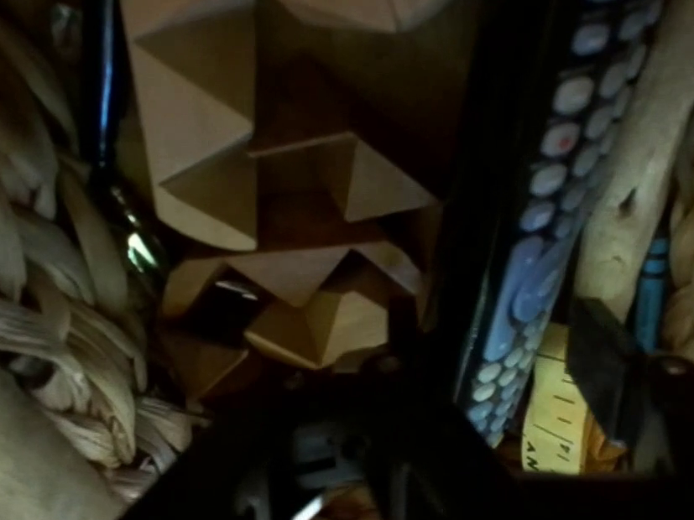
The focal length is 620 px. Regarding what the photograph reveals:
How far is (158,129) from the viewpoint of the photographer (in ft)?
0.449

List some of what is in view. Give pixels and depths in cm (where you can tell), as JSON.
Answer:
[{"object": "blue crayon-like stick", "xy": [649, 293], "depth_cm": 20.3}, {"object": "remote", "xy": [543, 185]}, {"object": "glossy dark rod", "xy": [106, 91], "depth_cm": 14.5}, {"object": "tan stick", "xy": [644, 150]}]

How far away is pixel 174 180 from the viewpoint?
14.6 cm

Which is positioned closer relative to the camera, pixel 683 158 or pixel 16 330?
pixel 16 330

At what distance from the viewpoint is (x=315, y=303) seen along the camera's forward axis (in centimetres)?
18.2

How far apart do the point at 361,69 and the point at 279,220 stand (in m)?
0.045

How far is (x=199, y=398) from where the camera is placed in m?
0.189

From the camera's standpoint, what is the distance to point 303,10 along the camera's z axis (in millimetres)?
129

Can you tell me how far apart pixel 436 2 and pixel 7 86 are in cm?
8.9

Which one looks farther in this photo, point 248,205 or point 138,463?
point 138,463

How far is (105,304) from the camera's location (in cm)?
16.2

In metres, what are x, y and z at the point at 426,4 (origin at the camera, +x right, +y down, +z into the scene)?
(0.016, -0.051, 0.124)

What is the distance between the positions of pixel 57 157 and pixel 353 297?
83mm

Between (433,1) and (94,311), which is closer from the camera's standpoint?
(433,1)

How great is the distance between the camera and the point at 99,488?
0.156 metres

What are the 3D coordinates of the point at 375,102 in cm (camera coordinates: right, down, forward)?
(0.7, -4.0, 15.8)

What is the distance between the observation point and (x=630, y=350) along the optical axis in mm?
130
